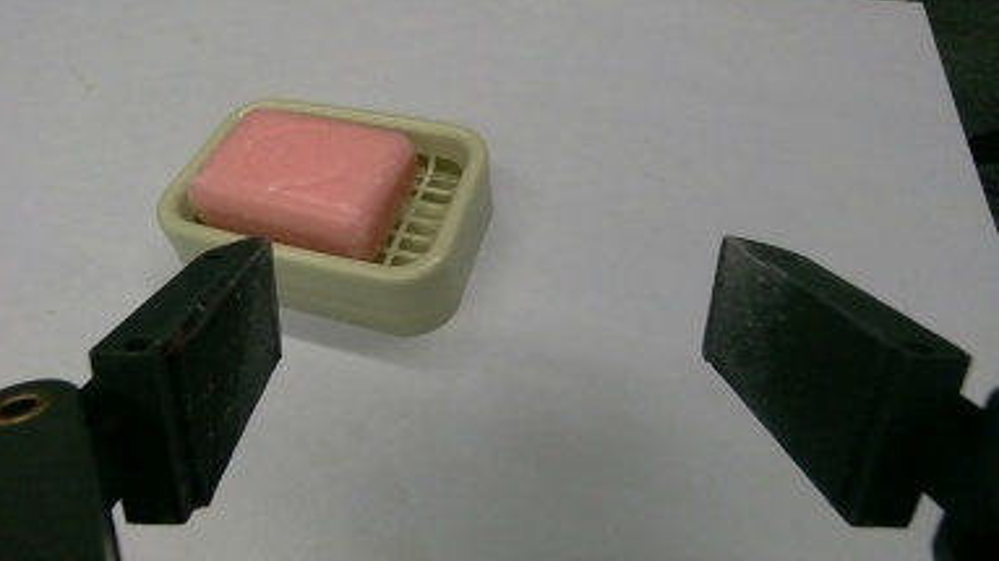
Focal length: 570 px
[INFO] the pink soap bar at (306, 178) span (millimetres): 78
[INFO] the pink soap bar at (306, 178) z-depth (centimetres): 21
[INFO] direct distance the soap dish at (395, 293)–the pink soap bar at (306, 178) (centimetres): 5
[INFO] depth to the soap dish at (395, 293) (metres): 0.20
